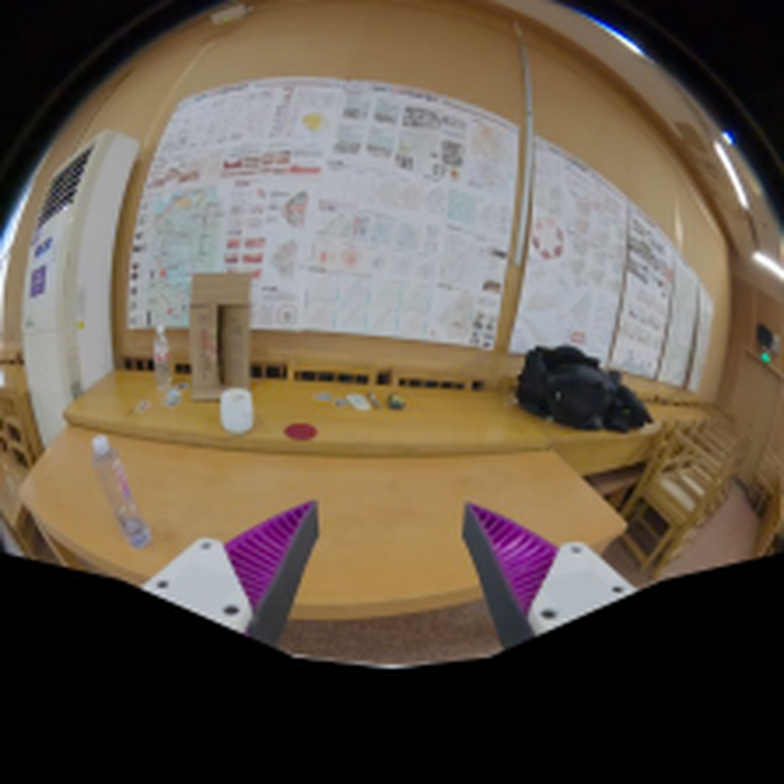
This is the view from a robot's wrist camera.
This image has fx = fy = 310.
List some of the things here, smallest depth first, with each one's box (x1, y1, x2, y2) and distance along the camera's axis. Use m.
- white cup: [220, 388, 256, 434], 0.705 m
- dark red round coaster: [284, 424, 318, 441], 0.810 m
- clear plastic bottle: [154, 326, 172, 396], 0.846 m
- cardboard box: [189, 273, 252, 399], 0.858 m
- white poster: [130, 80, 518, 350], 1.005 m
- black bag: [518, 346, 651, 434], 1.035 m
- white poster: [511, 140, 626, 364], 1.284 m

